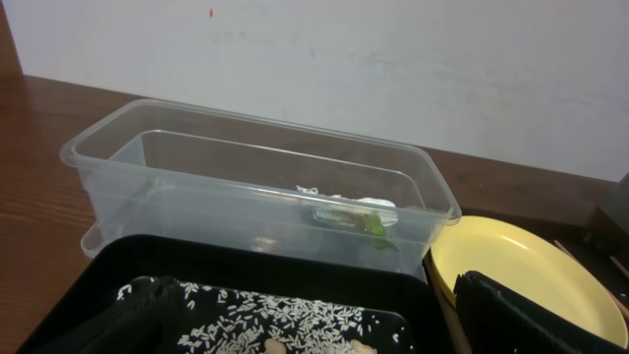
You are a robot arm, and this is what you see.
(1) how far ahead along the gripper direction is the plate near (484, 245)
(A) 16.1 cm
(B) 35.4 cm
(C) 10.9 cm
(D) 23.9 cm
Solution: D
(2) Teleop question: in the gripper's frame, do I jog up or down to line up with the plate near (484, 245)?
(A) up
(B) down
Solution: B
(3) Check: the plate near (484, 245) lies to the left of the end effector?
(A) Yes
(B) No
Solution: B
